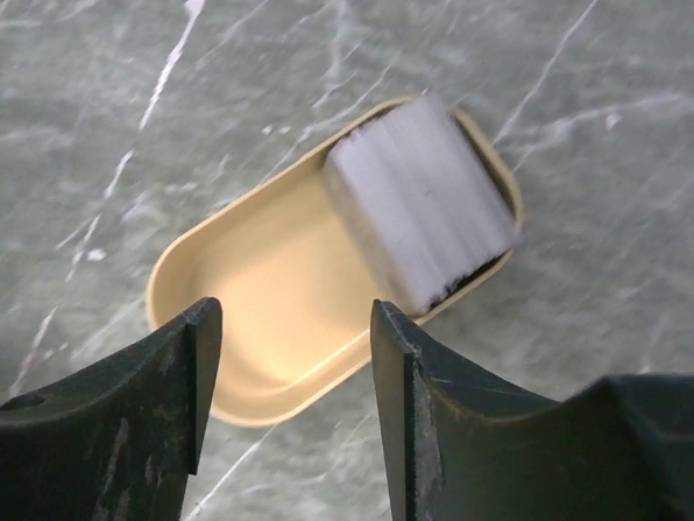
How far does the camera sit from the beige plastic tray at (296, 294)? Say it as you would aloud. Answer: Eleven inches
